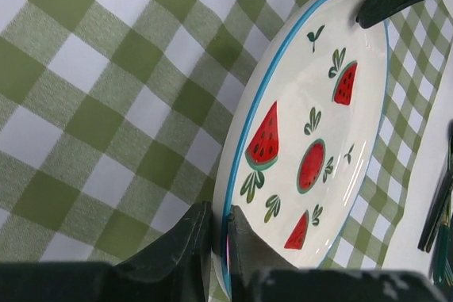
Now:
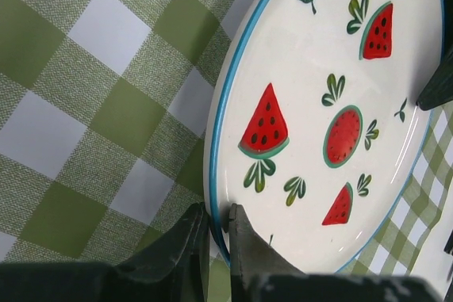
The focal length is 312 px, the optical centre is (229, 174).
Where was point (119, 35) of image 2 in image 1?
[85, 66]
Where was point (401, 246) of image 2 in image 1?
[367, 241]
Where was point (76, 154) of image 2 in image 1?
[55, 150]
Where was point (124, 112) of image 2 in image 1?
[91, 120]
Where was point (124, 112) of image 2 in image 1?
[90, 120]
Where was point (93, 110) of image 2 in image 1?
[67, 119]
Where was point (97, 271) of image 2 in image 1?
on the gripper
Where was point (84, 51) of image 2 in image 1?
[59, 78]
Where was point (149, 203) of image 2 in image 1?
[114, 190]
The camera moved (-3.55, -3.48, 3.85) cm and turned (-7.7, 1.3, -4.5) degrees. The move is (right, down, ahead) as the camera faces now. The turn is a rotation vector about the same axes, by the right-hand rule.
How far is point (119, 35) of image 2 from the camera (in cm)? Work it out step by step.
In image 1: (85, 66)
Lens distortion: small
Corrected for the turn = (85, 66) rotated by (7.7, -1.3, 4.5) degrees = (78, 3)
Shift in x = 78 − 119 = -41 px
Pixels from centre = 78 − 229 = -151 px
Depth = (focal length × move right − pixels from centre × move ahead) / shift = (312 × (-3.55) − (-151) × 3.85) / (-41) = (-1107.6 − (-581.35)) / (-41) = -526.25 / (-41) = 12.8 cm
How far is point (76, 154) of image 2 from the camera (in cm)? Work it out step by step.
In image 1: (55, 150)
Lens distortion: small
Corrected for the turn = (55, 150) rotated by (7.7, -1.3, 4.5) degrees = (46, 92)
Shift in y = 92 − 154 = -62 px
Pixels from centre = 92 − 174 = -82 px
Depth = (focal length × move down − pixels from centre × move ahead) / shift = (312 × (-3.48) − (-82) × 3.85) / (-62) = (-1085.76 − (-315.7)) / (-62) = -770.06 / (-62) = 12.4 cm
